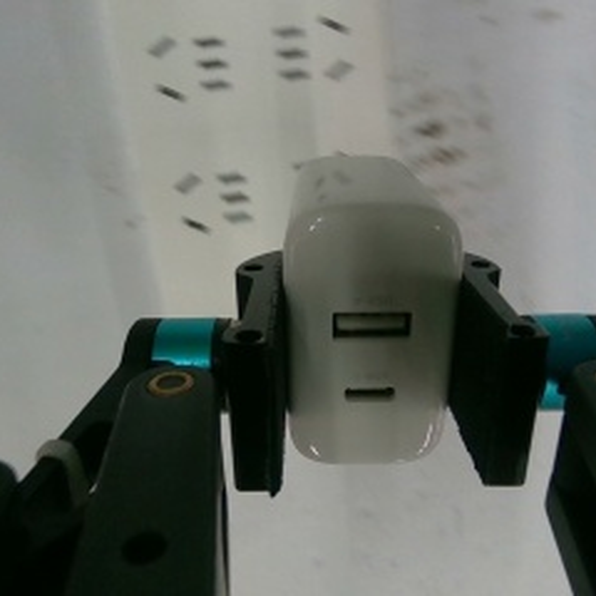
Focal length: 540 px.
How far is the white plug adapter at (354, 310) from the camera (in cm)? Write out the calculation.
True size ≈ 3.0 cm
Opposite edges: (289, 310), (455, 310)
Size in the image = 455 - 289 = 166 px
Distance from the camera = focal length · true size / size in the image = 540 · 3.0 / 166 = 9.8 cm
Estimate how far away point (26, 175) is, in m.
0.197
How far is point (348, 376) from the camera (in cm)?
10.0
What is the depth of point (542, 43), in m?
0.206
